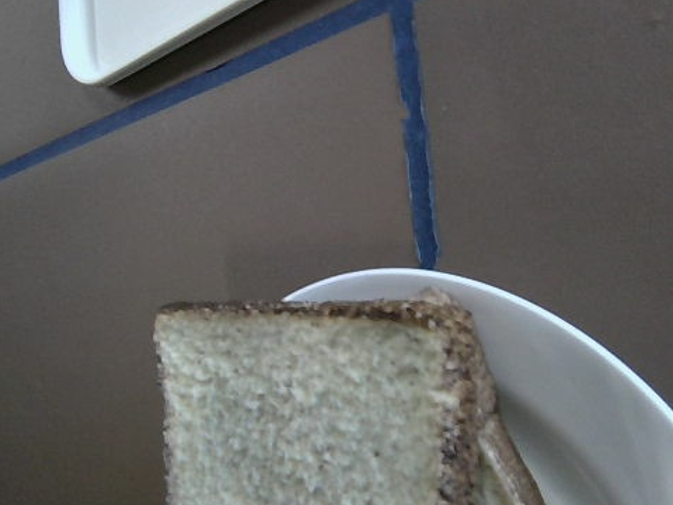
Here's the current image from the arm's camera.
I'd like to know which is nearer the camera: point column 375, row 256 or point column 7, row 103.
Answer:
Point column 375, row 256
